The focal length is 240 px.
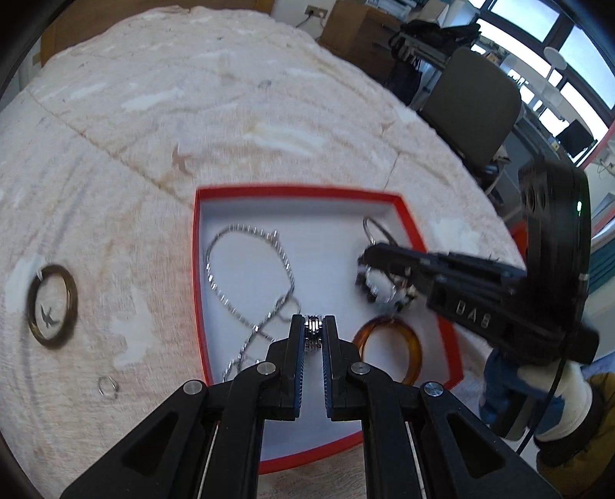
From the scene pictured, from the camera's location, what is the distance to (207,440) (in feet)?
0.180

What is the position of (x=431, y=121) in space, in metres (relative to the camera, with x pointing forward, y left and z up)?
(0.833, -0.533, 0.631)

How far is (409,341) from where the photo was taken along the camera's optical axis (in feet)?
0.663

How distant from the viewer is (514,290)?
0.098 metres

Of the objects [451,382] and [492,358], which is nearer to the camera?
[492,358]

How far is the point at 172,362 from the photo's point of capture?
134mm

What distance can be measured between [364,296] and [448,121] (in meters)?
0.998

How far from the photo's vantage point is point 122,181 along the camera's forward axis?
177 mm

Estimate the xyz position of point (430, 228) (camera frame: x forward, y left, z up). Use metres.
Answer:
(0.272, -0.149, 0.042)

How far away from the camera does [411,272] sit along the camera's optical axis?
0.146 meters

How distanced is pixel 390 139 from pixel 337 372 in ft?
1.298

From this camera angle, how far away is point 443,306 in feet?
0.360

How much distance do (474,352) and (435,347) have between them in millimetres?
71

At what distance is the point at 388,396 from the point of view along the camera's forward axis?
63 mm

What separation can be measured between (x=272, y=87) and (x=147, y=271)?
397 mm

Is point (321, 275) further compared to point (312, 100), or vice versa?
point (312, 100)

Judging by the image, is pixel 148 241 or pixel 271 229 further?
pixel 271 229
